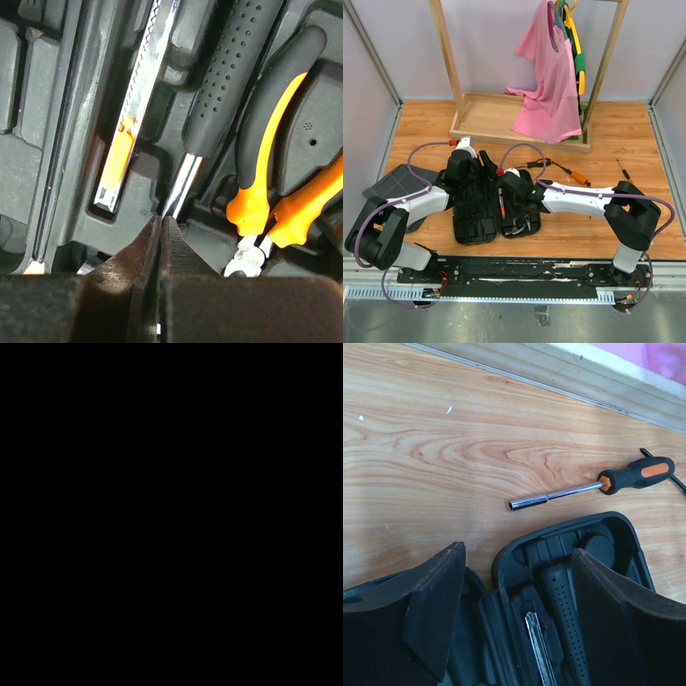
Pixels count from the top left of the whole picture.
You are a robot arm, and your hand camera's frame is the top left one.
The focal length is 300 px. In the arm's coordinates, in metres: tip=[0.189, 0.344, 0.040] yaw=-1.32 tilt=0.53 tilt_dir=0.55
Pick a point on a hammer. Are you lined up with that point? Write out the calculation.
Hammer: at (229, 70)
Spot straight below the gripper: (164, 221)
Gap right in the picture ~ 0.027 m
Gap up in the picture ~ 0.070 m
Picture right, in the arm's axes = (cos(yaw), sin(yaw)) = (cos(-1.32), sin(-1.32)) = (0.248, -0.969)
Picture up, in the arm's axes = (-sin(yaw), cos(yaw)) = (0.969, 0.248)
Move = gap right * picture right + gap up * picture up = 0.027 * (0.248, -0.969) + 0.070 * (0.969, 0.248) = (0.075, -0.009) m
New position = tip + move = (0.189, 0.344) + (0.075, -0.009) = (0.264, 0.335) m
Length of the move = sqrt(0.075**2 + (-0.009)**2) = 0.076 m
Lined up (within 0.02 m)? 0.076 >= 0.02, so no
